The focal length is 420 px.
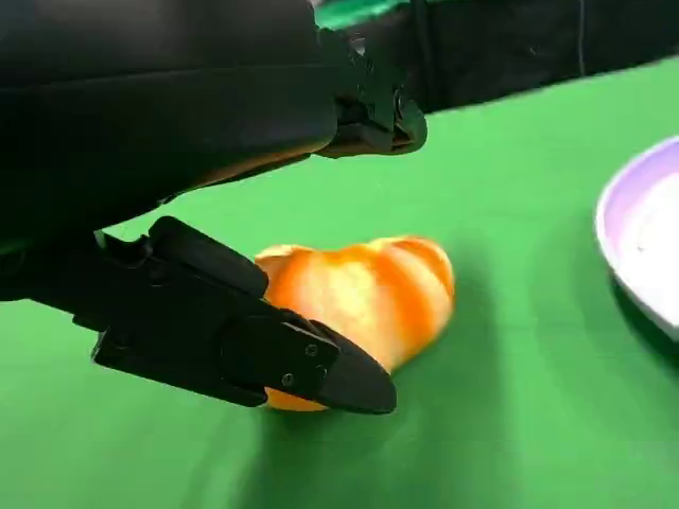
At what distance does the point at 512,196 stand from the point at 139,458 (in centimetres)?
24.3

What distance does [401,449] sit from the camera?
0.140 m

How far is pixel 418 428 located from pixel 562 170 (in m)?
0.206

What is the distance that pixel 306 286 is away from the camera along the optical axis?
0.150 m

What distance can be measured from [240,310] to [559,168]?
0.839 ft

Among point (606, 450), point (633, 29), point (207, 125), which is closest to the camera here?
point (207, 125)

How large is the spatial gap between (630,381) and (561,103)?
315 millimetres

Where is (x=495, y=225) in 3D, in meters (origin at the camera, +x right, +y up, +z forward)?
(0.086, 0.018, 0.239)

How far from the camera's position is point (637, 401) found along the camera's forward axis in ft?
0.425

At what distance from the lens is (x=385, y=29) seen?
640mm

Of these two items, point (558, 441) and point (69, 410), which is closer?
point (558, 441)

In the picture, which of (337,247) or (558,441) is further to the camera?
(337,247)

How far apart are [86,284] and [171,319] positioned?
0.016 m

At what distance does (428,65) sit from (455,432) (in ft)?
2.123

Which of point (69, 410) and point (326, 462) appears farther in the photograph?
point (69, 410)

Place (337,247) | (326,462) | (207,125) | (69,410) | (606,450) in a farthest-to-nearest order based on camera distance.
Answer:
(337,247) → (69,410) → (326,462) → (606,450) → (207,125)

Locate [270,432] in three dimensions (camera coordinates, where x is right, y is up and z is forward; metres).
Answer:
(-0.029, -0.069, 0.163)

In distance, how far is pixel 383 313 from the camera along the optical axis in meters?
0.152

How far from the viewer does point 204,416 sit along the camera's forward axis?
0.593 feet

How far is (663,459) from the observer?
11.4 centimetres

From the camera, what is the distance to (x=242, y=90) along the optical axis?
69mm

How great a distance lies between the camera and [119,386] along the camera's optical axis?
216 mm

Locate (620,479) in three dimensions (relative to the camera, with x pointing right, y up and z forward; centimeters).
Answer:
(7.5, -6.2, 11.3)
